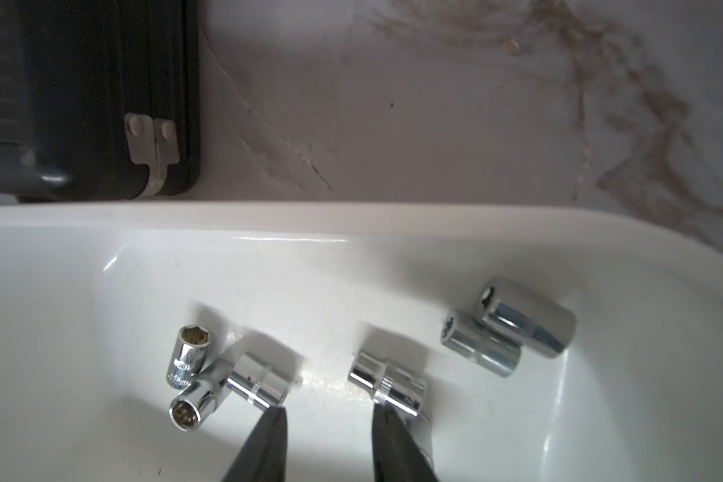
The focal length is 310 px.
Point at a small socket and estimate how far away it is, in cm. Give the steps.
Location: (194, 337)
Opposite edges: (172, 352), (204, 362)
Apparent span = sqrt((204 - 172)^2 + (362 - 352)^2) = 34 px
Physical span: about 1.6 cm
Depth = focal length * physical span / apparent span = 310 * 1.6 / 34 = 14.6 cm
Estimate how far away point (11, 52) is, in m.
0.078
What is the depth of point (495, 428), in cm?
12.4
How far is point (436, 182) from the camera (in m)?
0.115
